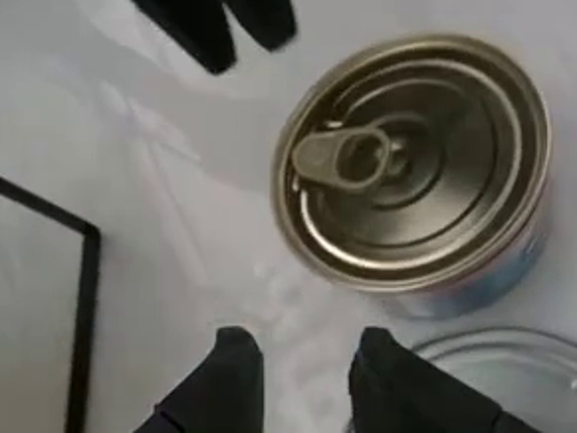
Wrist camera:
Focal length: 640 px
Tell which is farther away: the spot at x=439, y=253 or the spot at x=70, y=410.
spot at x=70, y=410

Tell which is farther away: the spot at x=44, y=26 or the spot at x=125, y=412.
spot at x=44, y=26

Tell which is farther away: the spot at x=167, y=422 or the spot at x=80, y=352.
spot at x=80, y=352

What's the z-distance of the spot at x=209, y=344 from the camera? Report lengths in mm. A rough figure will do. Just the number.
258

Any idea how far the spot at x=80, y=352 is from the spot at x=439, y=253? Report lengths in mm. A rough figure will do. Just the number.
180

Measure the straight-line distance from the spot at x=167, y=422 to the spot at x=70, y=410. Report lengths in mm. A rough figure will do. Just the number.
227

Could you tell me how far apart the spot at x=209, y=344 and the spot at x=125, y=412 really are? Report lengths in mm. A rough figure will do. Just the number.
47

